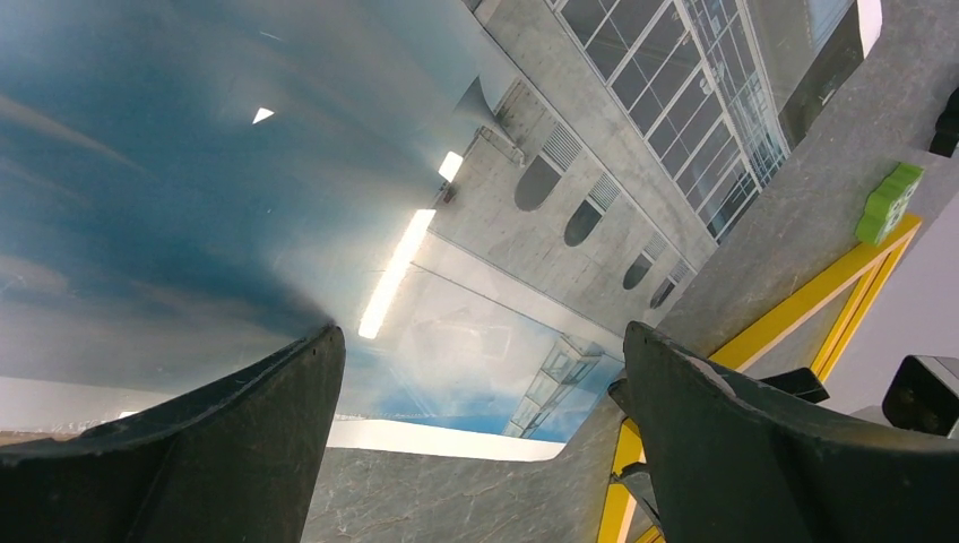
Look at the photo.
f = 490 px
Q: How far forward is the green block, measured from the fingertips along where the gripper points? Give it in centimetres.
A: 22 cm
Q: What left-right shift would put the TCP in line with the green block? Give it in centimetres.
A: 35 cm to the right
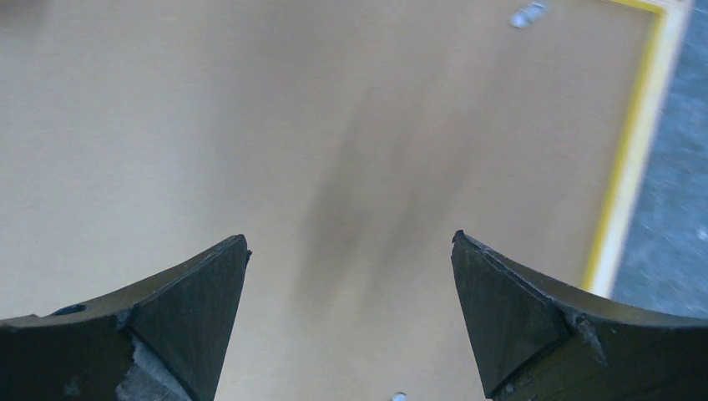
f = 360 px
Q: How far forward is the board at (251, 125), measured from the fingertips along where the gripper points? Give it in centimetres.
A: 9 cm
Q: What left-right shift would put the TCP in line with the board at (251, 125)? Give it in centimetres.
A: 6 cm to the left
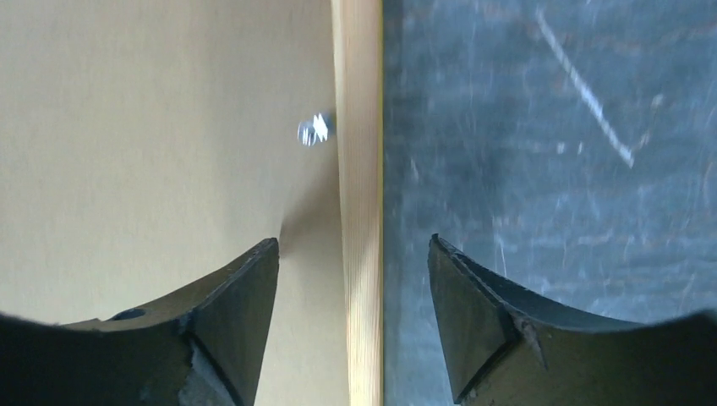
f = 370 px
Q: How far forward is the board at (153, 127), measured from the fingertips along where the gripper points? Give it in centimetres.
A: 4 cm
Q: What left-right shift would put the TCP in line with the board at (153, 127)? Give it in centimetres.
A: 9 cm to the left
